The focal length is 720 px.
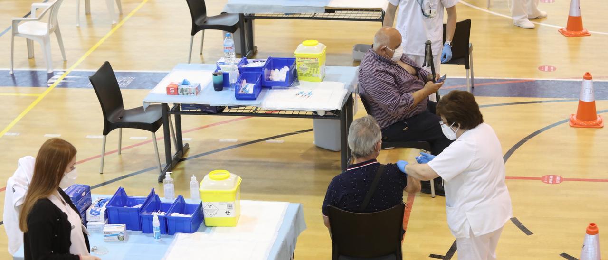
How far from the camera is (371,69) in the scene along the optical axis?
18.2 ft

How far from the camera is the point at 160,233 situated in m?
4.13

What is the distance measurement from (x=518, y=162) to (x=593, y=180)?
63 centimetres

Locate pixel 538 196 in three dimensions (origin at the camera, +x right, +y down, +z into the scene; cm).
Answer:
(188, 53, 577)

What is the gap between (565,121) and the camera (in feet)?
23.3

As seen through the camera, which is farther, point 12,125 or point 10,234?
point 12,125

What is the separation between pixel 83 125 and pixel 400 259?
437 cm

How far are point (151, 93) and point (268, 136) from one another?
1421mm

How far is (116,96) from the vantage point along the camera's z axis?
21.2ft

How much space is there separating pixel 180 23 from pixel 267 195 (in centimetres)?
523

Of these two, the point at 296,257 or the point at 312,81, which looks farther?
the point at 312,81

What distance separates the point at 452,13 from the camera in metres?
6.57

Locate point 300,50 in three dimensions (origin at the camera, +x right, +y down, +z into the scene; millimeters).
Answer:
(-26, -685, 6176)

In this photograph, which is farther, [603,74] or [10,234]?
[603,74]

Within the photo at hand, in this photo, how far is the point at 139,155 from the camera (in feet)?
22.1

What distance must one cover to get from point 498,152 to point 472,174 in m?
0.20

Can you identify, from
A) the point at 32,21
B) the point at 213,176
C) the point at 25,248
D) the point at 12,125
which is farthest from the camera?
the point at 32,21

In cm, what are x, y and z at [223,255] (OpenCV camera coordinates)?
(-43, 68, 391)

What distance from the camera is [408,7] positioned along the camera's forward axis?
6.50m

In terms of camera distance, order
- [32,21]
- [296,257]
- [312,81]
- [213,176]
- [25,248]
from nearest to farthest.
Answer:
[25,248] → [213,176] → [296,257] → [312,81] → [32,21]

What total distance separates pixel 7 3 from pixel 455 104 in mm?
9705

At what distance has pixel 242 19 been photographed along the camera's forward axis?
28.5 ft

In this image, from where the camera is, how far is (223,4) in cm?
1130
